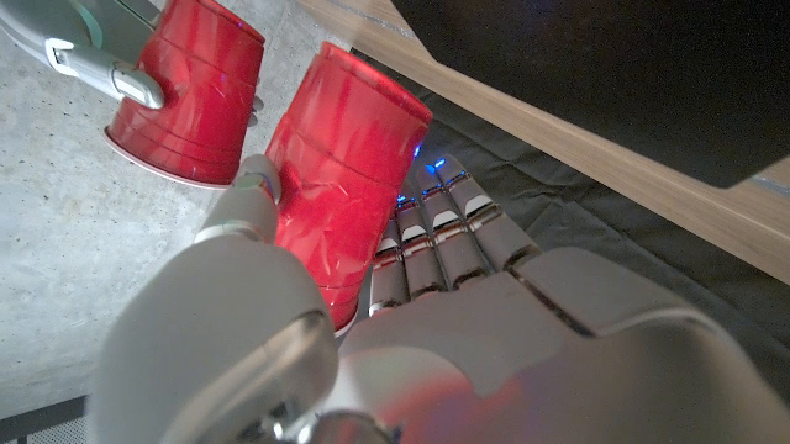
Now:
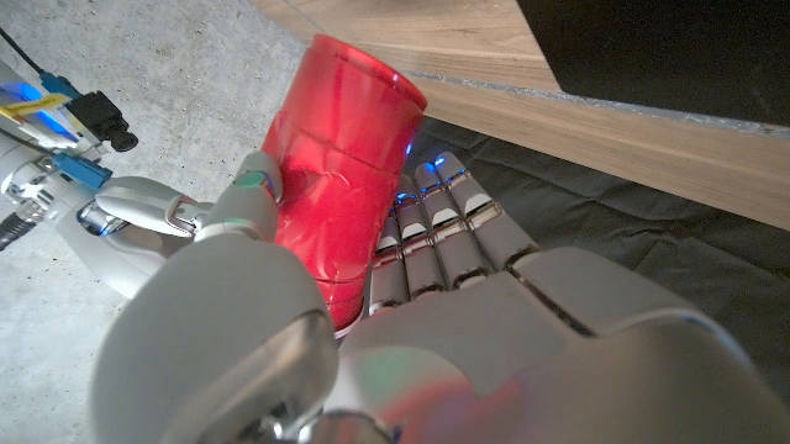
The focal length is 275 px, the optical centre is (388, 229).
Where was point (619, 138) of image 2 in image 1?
[525, 109]
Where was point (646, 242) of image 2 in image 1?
[542, 203]
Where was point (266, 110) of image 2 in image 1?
hidden
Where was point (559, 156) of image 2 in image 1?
[488, 119]
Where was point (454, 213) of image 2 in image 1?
on the gripper
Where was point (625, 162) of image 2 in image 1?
[533, 131]
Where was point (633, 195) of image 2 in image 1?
[540, 162]
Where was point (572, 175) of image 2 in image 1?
[496, 139]
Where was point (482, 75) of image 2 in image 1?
hidden
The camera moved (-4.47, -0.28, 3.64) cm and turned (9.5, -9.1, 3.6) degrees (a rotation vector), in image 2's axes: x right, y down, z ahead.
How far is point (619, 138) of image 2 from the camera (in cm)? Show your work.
Match in image 1: (525, 109)
Lens distortion: small, but non-square pixels can throw off triangulation
Estimated depth ≈ 37.3 cm
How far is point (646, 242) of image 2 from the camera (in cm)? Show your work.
Match in image 1: (542, 203)
Lens distortion: small
Corrected for the turn = (542, 203) rotated by (-9.5, 9.1, -3.6) degrees = (604, 236)
Disparity in x = 604 - 646 = -42 px
Pixels from centre = 604 - 388 = 216 px
Depth = (focal length · move right - pixels from centre · move ahead) / disparity = (275 · (-4.47) - 216 · 3.64) / (-42) = (-1229.25 - 786.24) / (-42) = -2015.49 / (-42) = 48.0 cm
